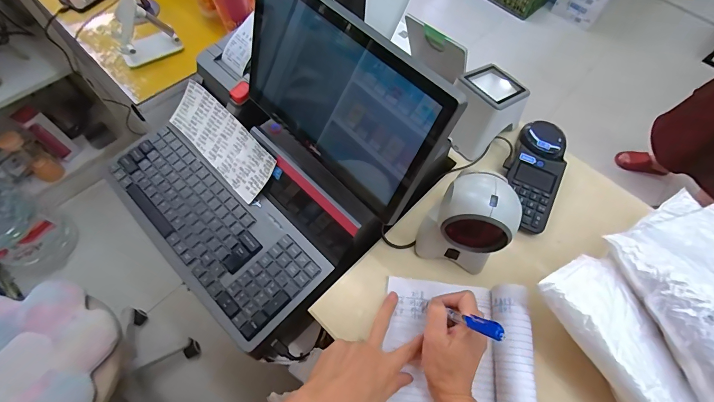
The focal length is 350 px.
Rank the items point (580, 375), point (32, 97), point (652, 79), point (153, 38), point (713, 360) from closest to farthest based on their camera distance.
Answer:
point (713, 360)
point (580, 375)
point (153, 38)
point (32, 97)
point (652, 79)

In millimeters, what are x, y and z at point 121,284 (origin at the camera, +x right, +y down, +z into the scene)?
(-853, 302, 1263)

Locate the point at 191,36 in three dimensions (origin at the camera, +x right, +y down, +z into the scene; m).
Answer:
(-0.382, -0.381, 0.805)

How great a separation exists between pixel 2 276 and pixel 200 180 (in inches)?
53.44

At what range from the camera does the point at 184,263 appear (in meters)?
0.50

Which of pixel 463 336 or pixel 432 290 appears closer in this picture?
pixel 463 336

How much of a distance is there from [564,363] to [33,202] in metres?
1.74

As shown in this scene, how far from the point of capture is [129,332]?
1.17 metres

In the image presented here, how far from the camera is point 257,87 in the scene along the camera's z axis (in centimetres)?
49.7

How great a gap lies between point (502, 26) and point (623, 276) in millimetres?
1915

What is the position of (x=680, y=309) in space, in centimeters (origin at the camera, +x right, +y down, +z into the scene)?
(34.2, 11.5, 36.8)

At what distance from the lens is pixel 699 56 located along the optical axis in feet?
6.55

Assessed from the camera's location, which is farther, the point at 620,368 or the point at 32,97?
the point at 32,97

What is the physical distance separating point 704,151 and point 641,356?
4.295ft

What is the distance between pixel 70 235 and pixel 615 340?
1.65 m

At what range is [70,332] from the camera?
2.583ft

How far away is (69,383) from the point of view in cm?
75.3

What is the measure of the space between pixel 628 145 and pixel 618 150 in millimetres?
45

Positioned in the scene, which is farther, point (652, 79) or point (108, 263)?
point (652, 79)

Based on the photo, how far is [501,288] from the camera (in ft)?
1.47

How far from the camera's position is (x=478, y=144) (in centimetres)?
54.8

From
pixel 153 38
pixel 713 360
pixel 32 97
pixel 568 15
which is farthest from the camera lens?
pixel 568 15

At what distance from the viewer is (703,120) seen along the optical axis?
1.19 m
